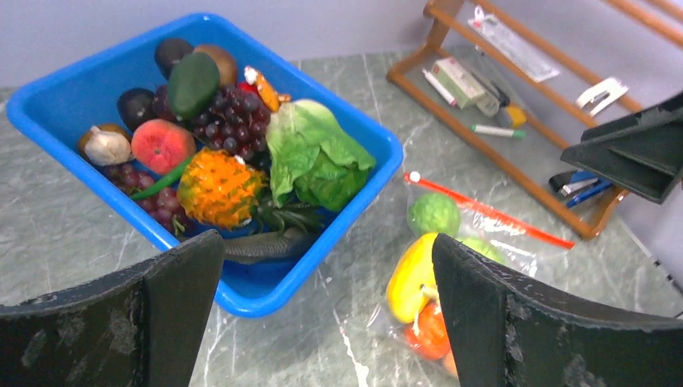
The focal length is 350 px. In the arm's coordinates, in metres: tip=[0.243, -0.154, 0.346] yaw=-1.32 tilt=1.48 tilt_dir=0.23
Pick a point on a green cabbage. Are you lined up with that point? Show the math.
Green cabbage: pixel (323, 164)
Going straight down, the gripper lands at: (273, 359)
Error right in the image ≈ 0.028 m
Error up in the image ≈ 0.194 m
Image right, in the arm's axes = (cos(yaw), sin(yaw)) = (cos(-1.32), sin(-1.32)) = (0.248, -0.969)
Image up, in the arm's axes = (-sin(yaw), cos(yaw)) = (0.969, 0.248)
Move = error right · image right + error up · image up = 0.028 · (0.248, -0.969) + 0.194 · (0.969, 0.248) = (0.195, 0.021) m
Target = tip + move = (0.243, -0.154) + (0.195, 0.021) = (0.438, -0.133) m
Length of the move = √(0.195² + 0.021²) = 0.196 m
Lined up (within 0.02 m)? 0.196 ≥ 0.02, so no
